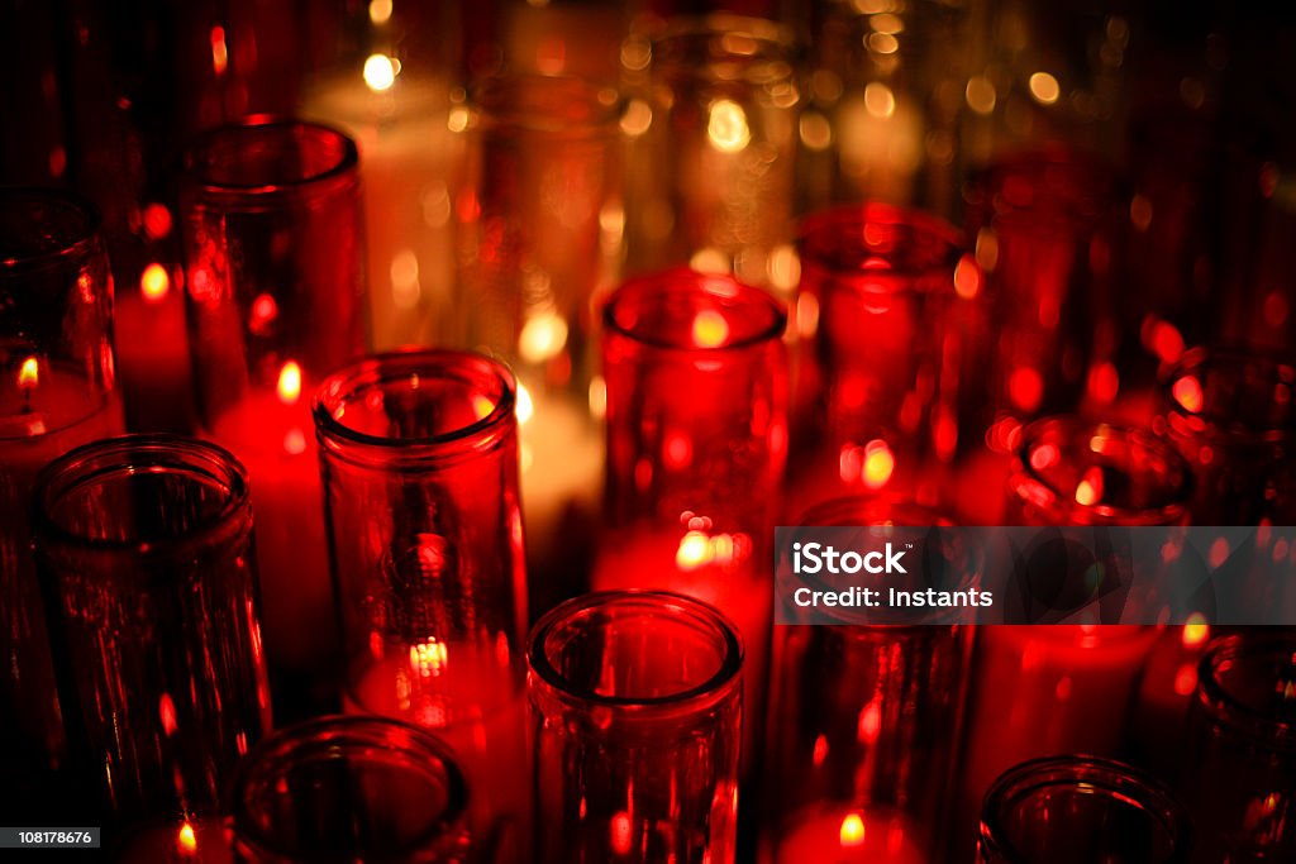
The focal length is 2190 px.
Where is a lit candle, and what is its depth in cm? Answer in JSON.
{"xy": [284, 516], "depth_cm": 74.2}
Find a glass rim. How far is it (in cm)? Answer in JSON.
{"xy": [643, 601], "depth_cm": 64.4}
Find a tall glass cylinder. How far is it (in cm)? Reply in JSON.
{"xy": [275, 339], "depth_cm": 73.5}
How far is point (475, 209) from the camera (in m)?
0.806
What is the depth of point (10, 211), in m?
0.697
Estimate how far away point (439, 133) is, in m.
0.862
